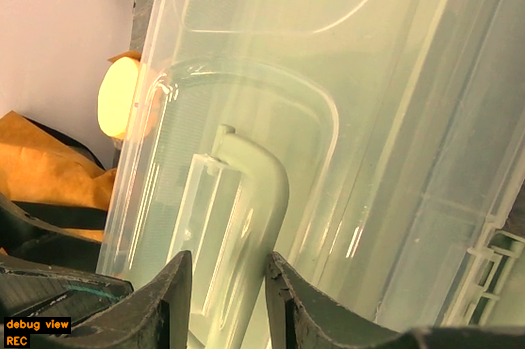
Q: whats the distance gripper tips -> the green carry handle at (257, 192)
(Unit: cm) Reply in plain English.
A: Straight-line range from the fingertips to the green carry handle at (257, 192): 4 cm.
